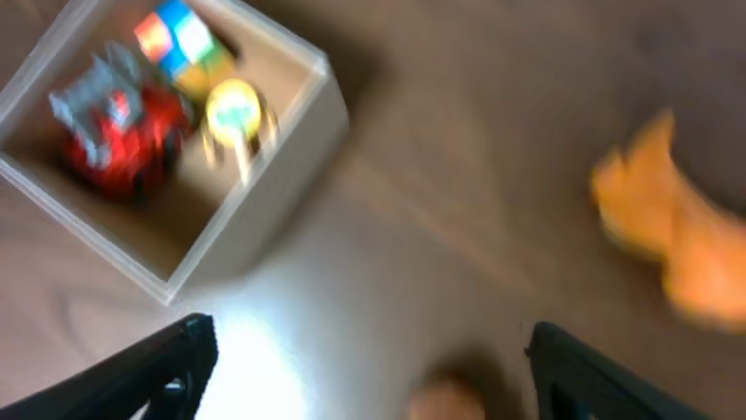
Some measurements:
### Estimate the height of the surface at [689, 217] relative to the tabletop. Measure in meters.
0.027 m

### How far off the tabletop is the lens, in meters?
0.336 m

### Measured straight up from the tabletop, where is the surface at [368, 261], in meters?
0.000 m

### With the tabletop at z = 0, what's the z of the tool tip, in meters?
0.238 m

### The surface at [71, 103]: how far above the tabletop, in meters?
0.100 m

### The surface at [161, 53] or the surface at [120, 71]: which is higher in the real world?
the surface at [120, 71]

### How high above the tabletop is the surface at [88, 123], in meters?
0.085 m

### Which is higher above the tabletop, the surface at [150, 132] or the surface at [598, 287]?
the surface at [150, 132]

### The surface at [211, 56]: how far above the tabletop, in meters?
0.041 m

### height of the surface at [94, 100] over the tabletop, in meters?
0.091 m

